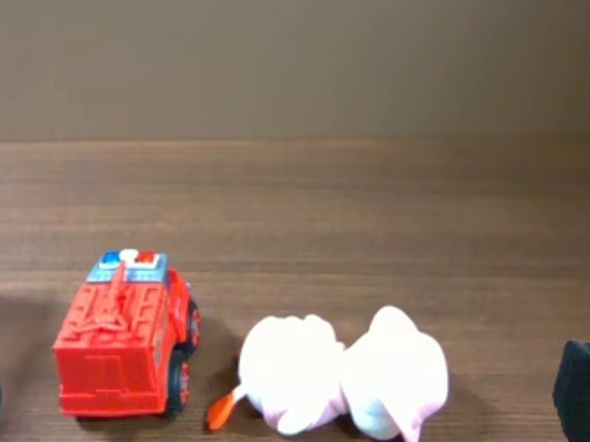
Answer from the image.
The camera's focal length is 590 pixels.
> After a pan to centre the red toy fire truck that stops halfway, on which side of centre does the red toy fire truck remain, left or right?
left
> With x increasing to the right across the image, is the x-coordinate of the pale pink plush toy greater than that of the red toy fire truck?
yes
